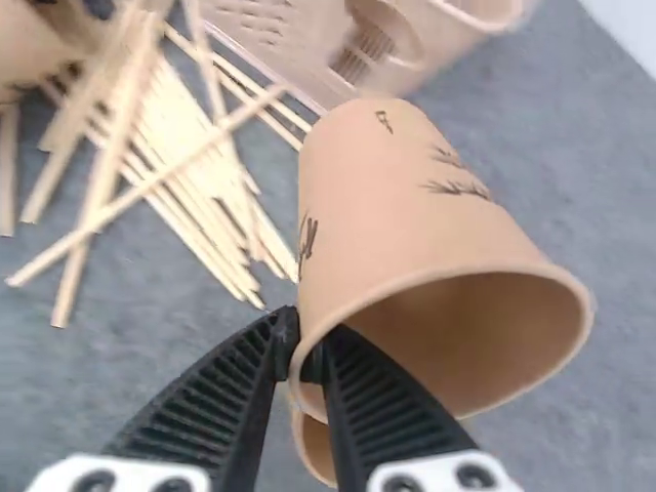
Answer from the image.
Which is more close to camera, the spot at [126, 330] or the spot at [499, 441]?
the spot at [126, 330]
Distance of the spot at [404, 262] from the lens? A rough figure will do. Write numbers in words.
ten centimetres
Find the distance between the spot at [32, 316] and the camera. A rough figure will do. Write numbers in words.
twenty-six centimetres
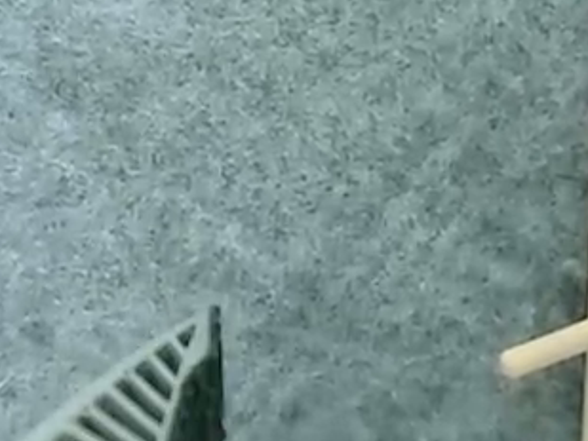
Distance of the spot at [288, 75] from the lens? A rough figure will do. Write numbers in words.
eighteen centimetres
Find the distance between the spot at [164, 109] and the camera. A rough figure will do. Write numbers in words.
seventeen centimetres
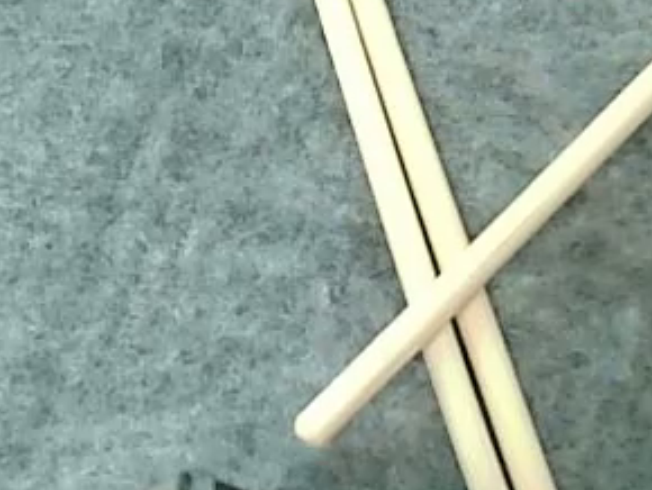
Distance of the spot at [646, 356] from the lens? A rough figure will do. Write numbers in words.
sixteen centimetres
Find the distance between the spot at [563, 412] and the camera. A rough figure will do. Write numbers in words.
sixteen centimetres
